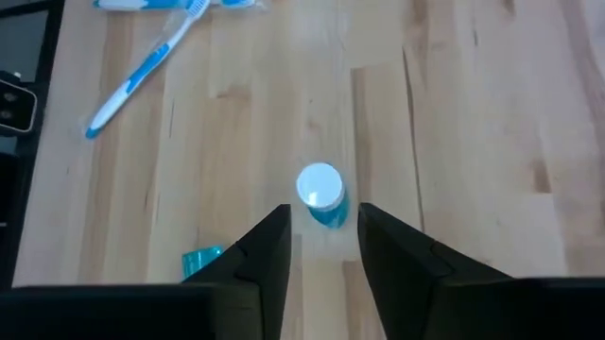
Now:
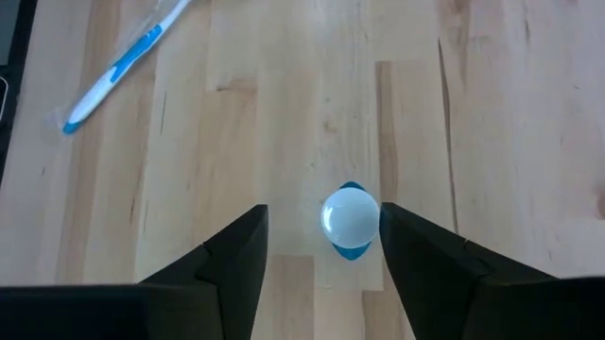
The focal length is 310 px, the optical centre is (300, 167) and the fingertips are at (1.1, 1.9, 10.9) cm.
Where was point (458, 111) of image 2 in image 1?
[421, 109]
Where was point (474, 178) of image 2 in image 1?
[434, 165]
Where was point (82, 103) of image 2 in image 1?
[102, 111]
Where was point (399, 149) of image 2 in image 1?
[371, 141]
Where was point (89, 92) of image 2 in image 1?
[107, 102]
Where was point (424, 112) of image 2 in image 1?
[392, 110]
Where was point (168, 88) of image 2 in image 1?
[176, 97]
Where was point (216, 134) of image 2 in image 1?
[217, 135]
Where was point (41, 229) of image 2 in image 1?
[67, 222]
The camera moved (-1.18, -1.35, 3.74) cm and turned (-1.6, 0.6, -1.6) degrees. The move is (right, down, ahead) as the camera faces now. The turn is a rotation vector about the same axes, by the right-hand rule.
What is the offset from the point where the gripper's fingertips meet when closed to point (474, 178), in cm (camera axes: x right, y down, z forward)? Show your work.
Match in image 1: (434, 165)
Lens distortion: small
With the camera's turn undone = (434, 165) rotated by (1.6, -0.6, 1.6) degrees = (430, 160)
Parallax in x = 430 - 474 = -44 px
Pixels from centre = 430 - 300 = 130 px
Depth = (focal length * move right - pixels from centre * move ahead) / parallax = (310 * (-1.18) - 130 * 3.74) / (-44) = (-365.8 - 486.2) / (-44) = -852 / (-44) = 19.4 cm
Right of the camera = (x - centre x) * depth / focal length = (474 - 300) * 19.4 / 310 = 10.9 cm
Down from the camera = (y - centre y) * depth / focal length = (178 - 167) * 19.4 / 310 = 0.7 cm
From the fingertips = (right, down, depth) - fingertips = (10.9, 0.7, 19.4) - (1.1, 1.9, 10.9) = (9.8, -1.2, 8.5) cm
Between the fingers? no
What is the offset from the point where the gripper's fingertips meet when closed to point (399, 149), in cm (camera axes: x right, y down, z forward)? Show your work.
Match in image 1: (371, 141)
Lens distortion: small
With the camera's turn undone = (371, 141) rotated by (1.6, -0.6, 1.6) degrees = (369, 134)
Parallax in x = 369 - 399 = -30 px
Pixels from centre = 369 - 300 = 69 px
Depth = (focal length * move right - pixels from centre * move ahead) / parallax = (310 * (-1.18) - 69 * 3.74) / (-30) = (-365.8 - 258.06) / (-30) = -623.86 / (-30) = 20.8 cm
Right of the camera = (x - centre x) * depth / focal length = (399 - 300) * 20.8 / 310 = 6.6 cm
Down from the camera = (y - centre y) * depth / focal length = (149 - 167) * 20.8 / 310 = -1.2 cm
From the fingertips = (right, down, depth) - fingertips = (6.6, -1.2, 20.8) - (1.1, 1.9, 10.9) = (5.5, -3.1, 9.9) cm
Between the fingers? no
